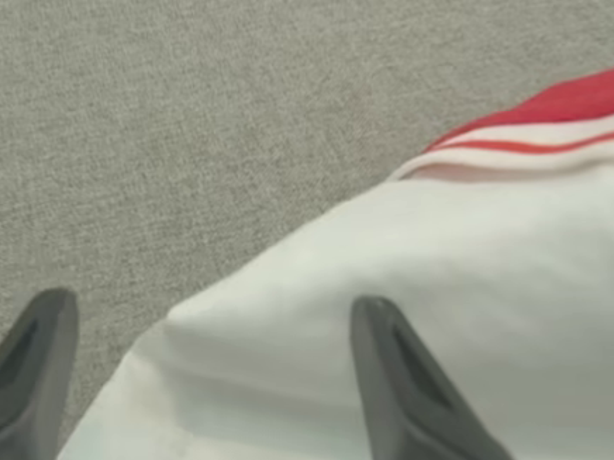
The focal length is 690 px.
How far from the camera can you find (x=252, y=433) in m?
0.121

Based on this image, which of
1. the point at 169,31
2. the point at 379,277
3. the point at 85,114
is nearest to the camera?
the point at 379,277

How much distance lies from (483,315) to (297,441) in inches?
1.56

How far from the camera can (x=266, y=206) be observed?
16.3 cm

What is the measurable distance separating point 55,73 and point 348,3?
0.094 metres

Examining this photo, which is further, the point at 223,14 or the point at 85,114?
the point at 223,14

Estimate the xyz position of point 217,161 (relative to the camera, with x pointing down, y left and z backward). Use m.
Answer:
(-0.017, 0.023, -0.173)

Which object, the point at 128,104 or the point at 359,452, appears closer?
the point at 359,452

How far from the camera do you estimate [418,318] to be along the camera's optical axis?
107mm

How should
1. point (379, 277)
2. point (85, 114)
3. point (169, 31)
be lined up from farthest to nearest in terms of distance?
1. point (169, 31)
2. point (85, 114)
3. point (379, 277)

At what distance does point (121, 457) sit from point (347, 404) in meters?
0.040

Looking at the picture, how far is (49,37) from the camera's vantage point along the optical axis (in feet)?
0.688

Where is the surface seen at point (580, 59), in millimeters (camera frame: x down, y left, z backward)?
(-47, -74, -208)

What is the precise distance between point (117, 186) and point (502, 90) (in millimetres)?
105

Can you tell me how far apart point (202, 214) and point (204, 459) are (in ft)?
0.202

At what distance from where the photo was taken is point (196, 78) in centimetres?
19.6

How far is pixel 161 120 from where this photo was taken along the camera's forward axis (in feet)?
0.600

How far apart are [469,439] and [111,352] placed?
0.079 m

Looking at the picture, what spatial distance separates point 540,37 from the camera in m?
0.215

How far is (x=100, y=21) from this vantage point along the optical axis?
0.217 m

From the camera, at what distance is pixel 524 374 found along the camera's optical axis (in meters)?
0.111

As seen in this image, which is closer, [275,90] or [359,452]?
[359,452]

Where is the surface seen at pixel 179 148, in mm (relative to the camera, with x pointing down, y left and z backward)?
(-21, 33, -175)
